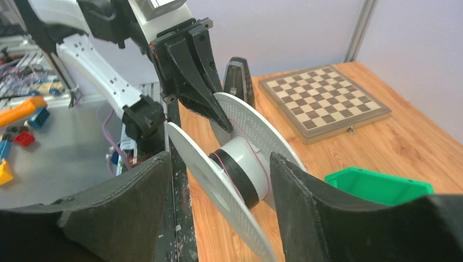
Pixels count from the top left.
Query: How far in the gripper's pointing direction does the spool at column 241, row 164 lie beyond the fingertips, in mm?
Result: 51 mm.
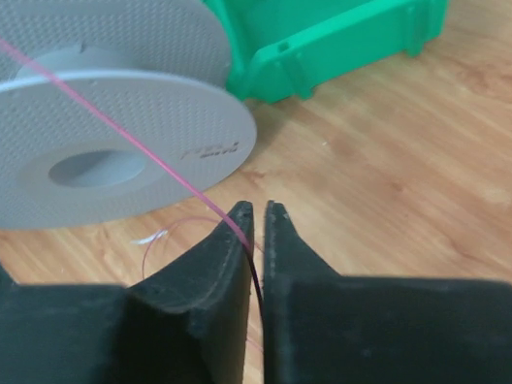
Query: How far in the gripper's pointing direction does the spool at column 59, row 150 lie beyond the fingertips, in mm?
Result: 59 mm.
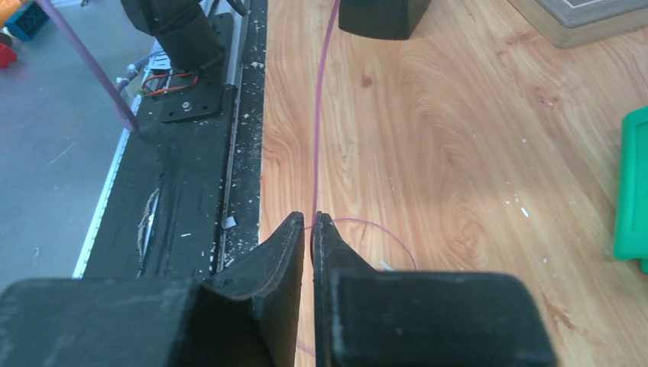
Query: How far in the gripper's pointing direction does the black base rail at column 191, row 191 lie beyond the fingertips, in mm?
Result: 110 mm.
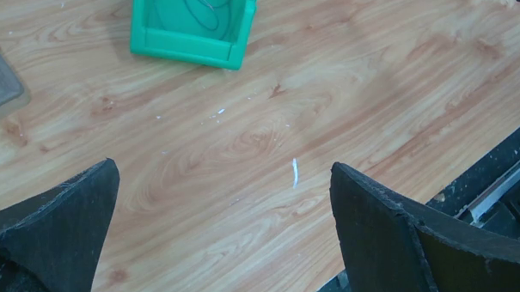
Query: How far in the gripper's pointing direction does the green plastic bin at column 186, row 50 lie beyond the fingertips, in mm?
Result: 230 mm.
